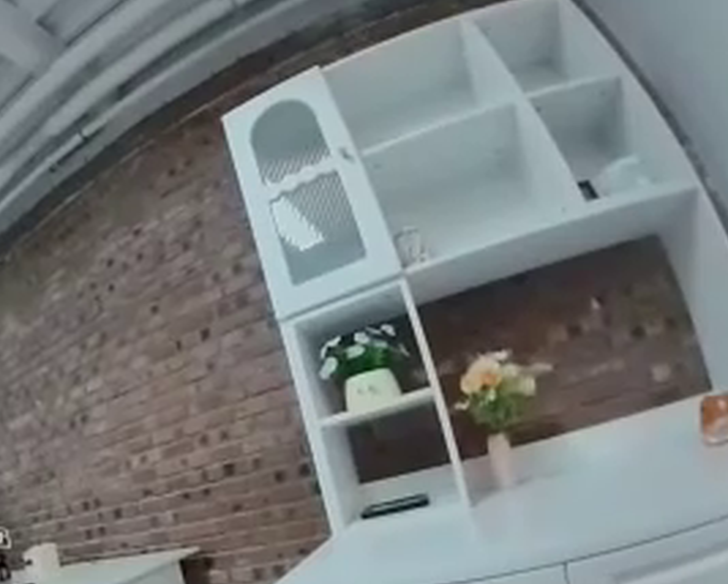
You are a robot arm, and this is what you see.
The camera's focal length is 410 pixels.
<question>In this picture, how far from the camera is the spot at x=644, y=446? Report lengths in centimeters.</question>
<answer>89.7 centimeters</answer>
<question>Let me know how far beyond the spot at x=301, y=394 the spot at x=134, y=320 sits along the viewing direction. Report lengths in centimeters.</question>
<answer>52.6 centimeters</answer>
<question>is the spot at x=178, y=536 further away than 200 centimeters from cam
Answer yes or no.</question>
<answer>no</answer>
<question>Distance, the spot at x=134, y=320 to the spot at x=178, y=536? Report lengths in centimeters.</question>
<answer>83.0 centimeters</answer>
<question>what depth is the spot at x=23, y=454 at
Report lengths in centimeters.</question>
<answer>136.0 centimeters</answer>
